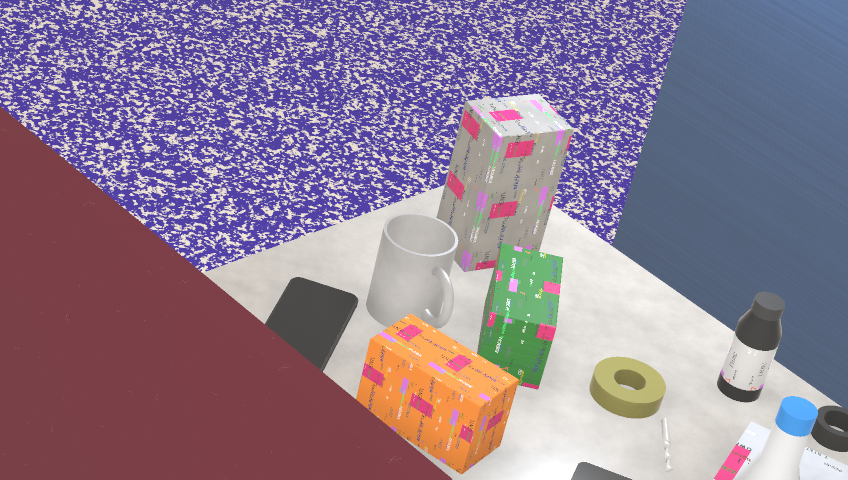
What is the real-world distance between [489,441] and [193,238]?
142.5 cm

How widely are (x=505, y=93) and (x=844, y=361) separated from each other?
4.876 feet

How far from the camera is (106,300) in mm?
1184

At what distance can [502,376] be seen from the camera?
1858 mm

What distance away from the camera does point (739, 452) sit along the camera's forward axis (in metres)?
1.926

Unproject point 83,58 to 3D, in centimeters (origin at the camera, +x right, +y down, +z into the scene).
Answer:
(-59.3, -31.6, 361.0)

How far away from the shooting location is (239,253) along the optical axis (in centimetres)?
321.6

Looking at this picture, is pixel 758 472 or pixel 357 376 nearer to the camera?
pixel 758 472

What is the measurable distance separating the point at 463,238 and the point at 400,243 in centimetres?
9.9

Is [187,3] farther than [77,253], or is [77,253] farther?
[187,3]

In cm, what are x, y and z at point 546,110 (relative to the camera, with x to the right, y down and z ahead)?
(12.4, -13.1, 210.1)

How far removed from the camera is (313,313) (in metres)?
2.001

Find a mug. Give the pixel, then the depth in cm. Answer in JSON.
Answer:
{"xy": [413, 271], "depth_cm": 198.1}

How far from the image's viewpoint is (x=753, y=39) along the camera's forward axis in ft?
7.852

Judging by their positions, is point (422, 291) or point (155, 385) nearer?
point (155, 385)

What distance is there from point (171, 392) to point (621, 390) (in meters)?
0.884

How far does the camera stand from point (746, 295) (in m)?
2.505

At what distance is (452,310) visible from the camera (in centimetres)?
197.6
